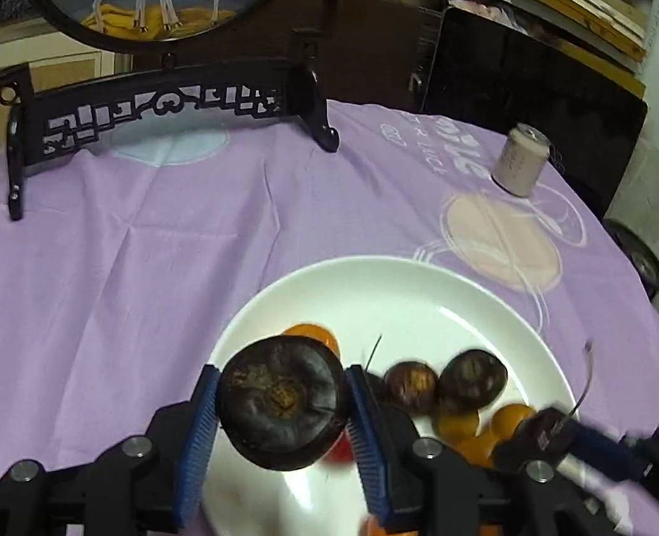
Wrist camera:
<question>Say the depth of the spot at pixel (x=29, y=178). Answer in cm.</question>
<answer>32.9 cm</answer>
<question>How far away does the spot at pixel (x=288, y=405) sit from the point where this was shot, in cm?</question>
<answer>10.2 cm</answer>
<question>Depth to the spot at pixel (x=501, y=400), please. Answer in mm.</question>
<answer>253 mm</answer>
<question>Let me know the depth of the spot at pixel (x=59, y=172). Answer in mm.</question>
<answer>343 mm</answer>
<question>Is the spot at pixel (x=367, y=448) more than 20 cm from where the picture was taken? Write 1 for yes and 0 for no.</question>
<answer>0</answer>
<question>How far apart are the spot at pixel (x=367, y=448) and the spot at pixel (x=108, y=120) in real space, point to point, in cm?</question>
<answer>42.4 cm</answer>
